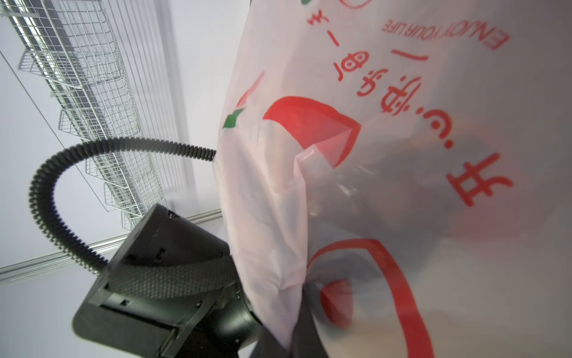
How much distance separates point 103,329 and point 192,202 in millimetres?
788

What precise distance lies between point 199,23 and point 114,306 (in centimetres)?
53.0

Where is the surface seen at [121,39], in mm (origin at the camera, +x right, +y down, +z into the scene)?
(-353, -264, 420)

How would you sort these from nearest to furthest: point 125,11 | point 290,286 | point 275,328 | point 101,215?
point 275,328, point 290,286, point 125,11, point 101,215

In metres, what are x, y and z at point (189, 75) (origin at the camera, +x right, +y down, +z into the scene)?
(-0.256, -0.237, 0.517)

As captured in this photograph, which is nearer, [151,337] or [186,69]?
[151,337]

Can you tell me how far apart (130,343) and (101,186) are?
68.2 centimetres

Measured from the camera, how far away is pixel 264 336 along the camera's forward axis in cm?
6.2

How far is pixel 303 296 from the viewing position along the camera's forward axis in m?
0.08

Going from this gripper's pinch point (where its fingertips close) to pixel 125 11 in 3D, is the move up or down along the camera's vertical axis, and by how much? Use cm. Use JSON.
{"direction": "up", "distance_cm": 35.1}

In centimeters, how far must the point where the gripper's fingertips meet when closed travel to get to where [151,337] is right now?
8.4

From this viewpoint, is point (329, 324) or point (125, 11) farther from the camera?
point (125, 11)

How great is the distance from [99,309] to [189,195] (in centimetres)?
75.3

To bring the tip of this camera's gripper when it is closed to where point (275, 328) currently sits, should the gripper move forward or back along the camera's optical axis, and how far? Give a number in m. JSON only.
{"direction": "back", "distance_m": 0.031}

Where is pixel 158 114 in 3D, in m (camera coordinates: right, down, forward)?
(-0.356, -0.152, 0.549)

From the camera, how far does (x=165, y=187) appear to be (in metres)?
0.72

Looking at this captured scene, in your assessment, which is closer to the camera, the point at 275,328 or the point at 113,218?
the point at 275,328

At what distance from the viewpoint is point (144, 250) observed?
0.383 ft

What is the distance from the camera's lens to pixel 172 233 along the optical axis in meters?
0.13

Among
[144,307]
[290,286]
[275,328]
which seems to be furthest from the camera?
[144,307]

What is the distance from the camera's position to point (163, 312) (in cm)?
11.0

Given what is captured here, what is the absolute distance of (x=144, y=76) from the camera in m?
0.48

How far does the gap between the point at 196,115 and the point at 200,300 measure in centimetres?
57.7

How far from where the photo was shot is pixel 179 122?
1.927 feet

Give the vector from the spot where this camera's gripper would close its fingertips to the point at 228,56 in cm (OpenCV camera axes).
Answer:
(-15.5, -33.4, 42.6)

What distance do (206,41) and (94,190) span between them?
53.0 cm

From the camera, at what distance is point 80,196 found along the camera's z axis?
594 mm
